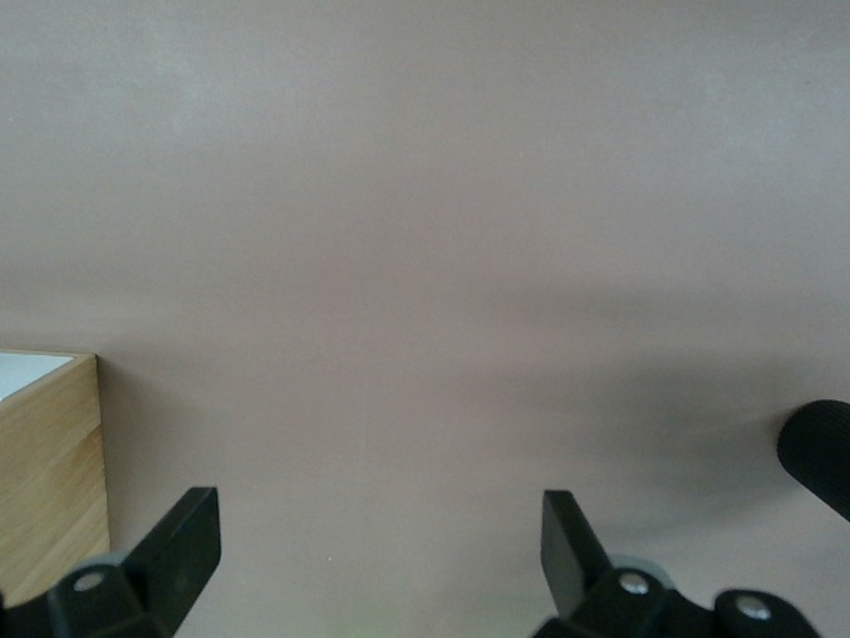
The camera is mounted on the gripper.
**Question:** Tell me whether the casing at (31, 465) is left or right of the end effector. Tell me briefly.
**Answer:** Going by the photo, left.

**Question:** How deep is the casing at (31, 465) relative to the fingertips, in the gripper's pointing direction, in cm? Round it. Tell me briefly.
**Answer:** Roughly 28 cm.

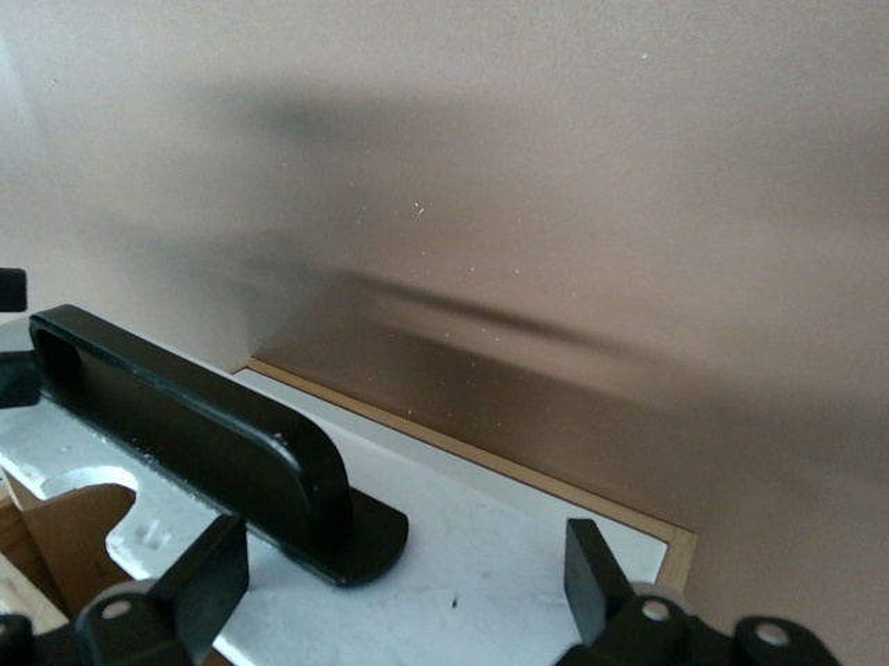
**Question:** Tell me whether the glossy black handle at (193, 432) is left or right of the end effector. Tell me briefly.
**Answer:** Going by the photo, left.

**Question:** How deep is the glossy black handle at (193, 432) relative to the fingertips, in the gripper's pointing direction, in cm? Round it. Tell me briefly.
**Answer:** Roughly 3 cm.

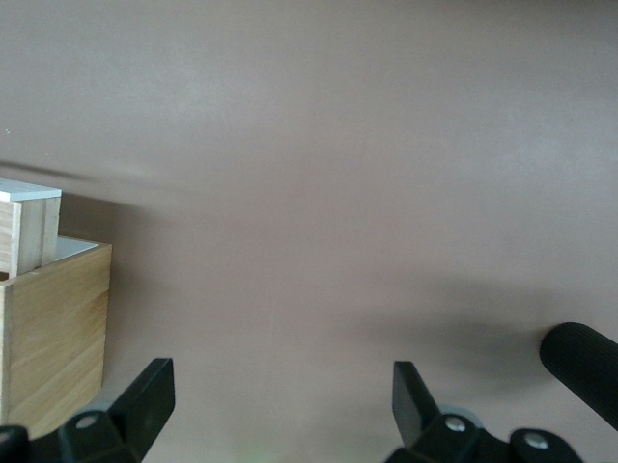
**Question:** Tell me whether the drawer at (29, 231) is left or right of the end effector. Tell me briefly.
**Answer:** Going by the photo, left.

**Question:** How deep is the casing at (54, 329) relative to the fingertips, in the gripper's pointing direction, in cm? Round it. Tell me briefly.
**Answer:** Roughly 30 cm.

